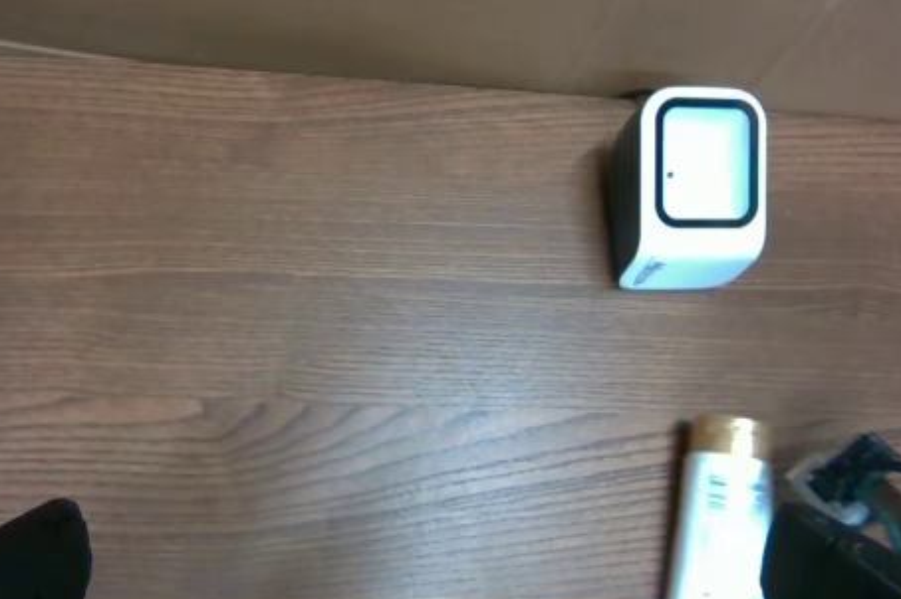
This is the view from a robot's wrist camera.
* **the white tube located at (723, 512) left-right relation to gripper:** right
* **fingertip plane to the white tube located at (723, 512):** 23.4 centimeters
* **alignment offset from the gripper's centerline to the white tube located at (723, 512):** right by 19.1 centimeters, down by 21.8 centimeters
